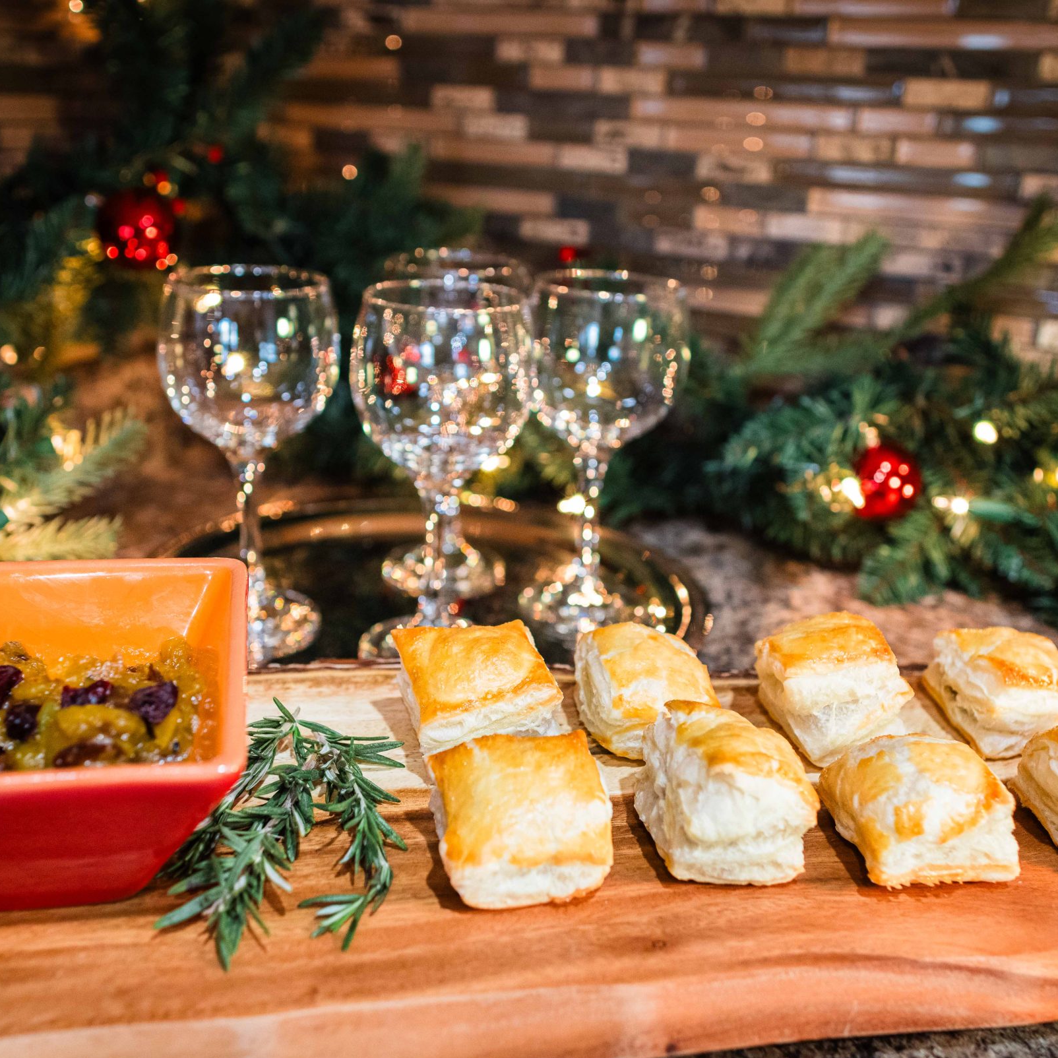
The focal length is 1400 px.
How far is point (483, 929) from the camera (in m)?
0.40
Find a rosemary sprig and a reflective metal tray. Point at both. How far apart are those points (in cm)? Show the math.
Rosemary sprig: at (280, 832), depth ≈ 43.1 cm
Reflective metal tray: at (379, 524), depth ≈ 72.5 cm
Gap across the image ≈ 10.3 cm
Depth gap = 72.5 − 43.1 = 29.4 cm
Straight-line distance = √(gap across the image² + depth gap²) = √(10.3² + 29.4²) = 31.2 cm
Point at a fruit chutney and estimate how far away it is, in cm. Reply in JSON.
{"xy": [26, 712], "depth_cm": 38.4}
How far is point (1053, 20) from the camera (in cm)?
68.9
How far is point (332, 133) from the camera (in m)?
0.91
